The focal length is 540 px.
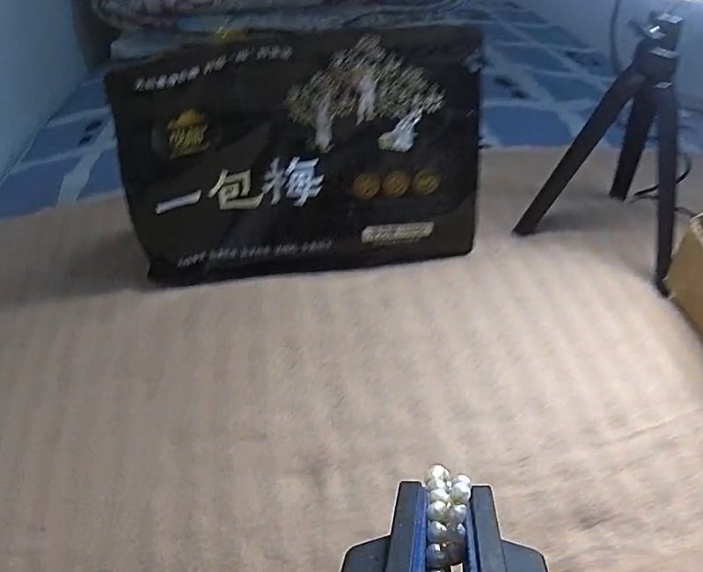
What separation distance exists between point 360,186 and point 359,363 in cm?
11.9

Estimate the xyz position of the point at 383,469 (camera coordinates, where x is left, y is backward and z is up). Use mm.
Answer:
(-14, -257, -90)

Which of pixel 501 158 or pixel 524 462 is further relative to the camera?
pixel 501 158

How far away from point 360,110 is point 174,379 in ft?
0.656

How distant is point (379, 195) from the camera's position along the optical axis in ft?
1.181

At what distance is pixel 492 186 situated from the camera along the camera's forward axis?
1.519ft

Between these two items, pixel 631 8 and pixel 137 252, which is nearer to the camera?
pixel 137 252

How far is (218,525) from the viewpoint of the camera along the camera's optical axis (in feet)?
0.770

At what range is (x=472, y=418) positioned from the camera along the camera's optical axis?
277 mm

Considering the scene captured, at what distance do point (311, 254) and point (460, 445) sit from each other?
6.76 inches

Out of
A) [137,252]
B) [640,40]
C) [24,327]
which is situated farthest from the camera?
[137,252]

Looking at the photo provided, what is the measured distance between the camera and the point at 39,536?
22.7 cm

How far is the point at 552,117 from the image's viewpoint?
634 mm

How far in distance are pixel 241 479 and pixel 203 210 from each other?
0.182 metres

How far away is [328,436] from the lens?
273 millimetres

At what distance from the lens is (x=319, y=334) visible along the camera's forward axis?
1.086 ft

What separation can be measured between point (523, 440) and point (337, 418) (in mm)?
99

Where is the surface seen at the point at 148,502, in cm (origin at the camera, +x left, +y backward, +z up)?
(10.6, -24.5, -10.3)

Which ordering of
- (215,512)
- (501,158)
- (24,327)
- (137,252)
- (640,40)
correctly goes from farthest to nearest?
(501,158)
(137,252)
(24,327)
(640,40)
(215,512)

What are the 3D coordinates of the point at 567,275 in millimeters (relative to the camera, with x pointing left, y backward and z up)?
(-154, -370, 10)

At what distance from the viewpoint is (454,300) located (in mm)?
350

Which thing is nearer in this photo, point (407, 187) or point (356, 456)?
point (356, 456)
